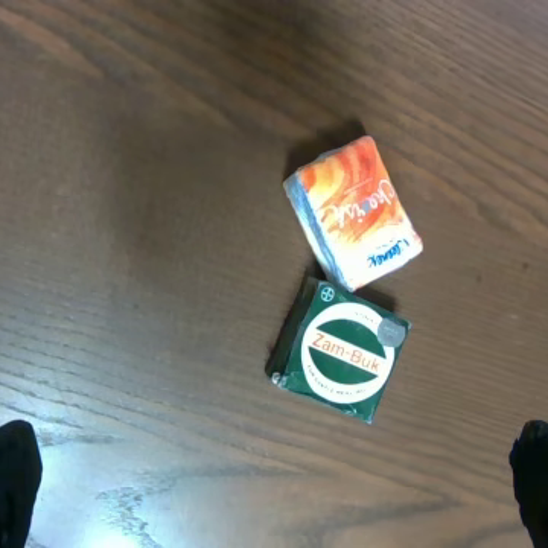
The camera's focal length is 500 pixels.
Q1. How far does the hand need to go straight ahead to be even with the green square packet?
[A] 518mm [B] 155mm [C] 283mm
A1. [B]

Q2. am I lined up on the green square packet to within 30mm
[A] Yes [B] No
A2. [B]

